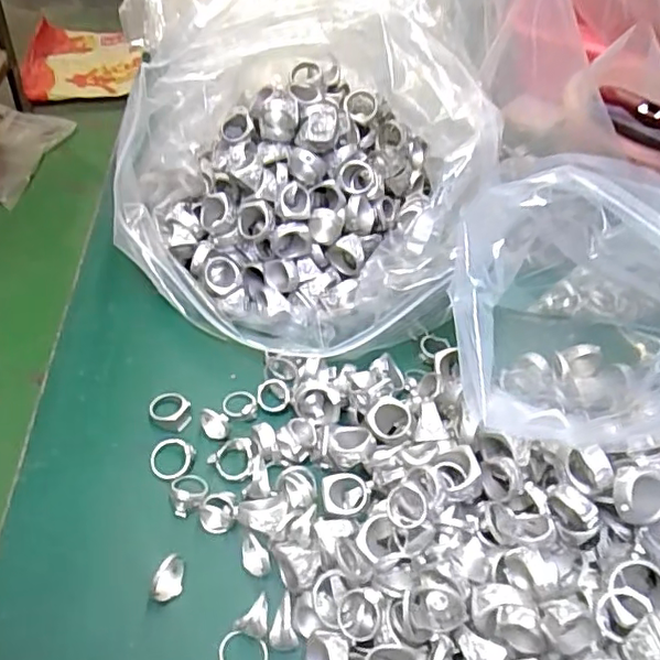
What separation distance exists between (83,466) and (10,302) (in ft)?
3.625

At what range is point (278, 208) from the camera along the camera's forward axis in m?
0.417

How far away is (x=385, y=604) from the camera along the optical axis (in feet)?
1.016

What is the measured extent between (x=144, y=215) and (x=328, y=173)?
0.132 m

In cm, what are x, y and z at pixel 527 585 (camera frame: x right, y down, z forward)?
(8.9, 11.7, 30.8)

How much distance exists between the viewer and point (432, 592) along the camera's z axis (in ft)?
0.969

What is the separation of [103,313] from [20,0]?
2025 millimetres

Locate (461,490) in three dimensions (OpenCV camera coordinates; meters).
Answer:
(0.065, 0.081, 0.331)

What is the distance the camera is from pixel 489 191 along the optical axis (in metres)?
0.345

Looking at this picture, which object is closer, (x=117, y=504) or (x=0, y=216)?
(x=117, y=504)

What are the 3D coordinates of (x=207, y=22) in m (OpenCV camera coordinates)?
(-0.078, -0.196, 0.387)

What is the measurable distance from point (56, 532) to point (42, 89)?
1.702m

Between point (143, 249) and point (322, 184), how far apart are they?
132 millimetres

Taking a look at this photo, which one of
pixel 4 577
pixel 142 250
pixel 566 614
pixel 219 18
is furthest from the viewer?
pixel 142 250

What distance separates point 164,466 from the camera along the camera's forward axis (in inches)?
14.34

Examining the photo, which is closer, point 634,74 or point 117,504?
point 117,504

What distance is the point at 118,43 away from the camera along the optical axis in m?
1.790

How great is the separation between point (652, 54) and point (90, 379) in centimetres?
49.9

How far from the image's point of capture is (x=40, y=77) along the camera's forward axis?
1.693 meters

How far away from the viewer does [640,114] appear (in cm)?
46.6

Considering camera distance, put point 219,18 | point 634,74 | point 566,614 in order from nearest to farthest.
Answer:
point 566,614, point 219,18, point 634,74

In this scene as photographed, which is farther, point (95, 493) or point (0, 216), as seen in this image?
point (0, 216)

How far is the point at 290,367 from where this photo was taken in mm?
408
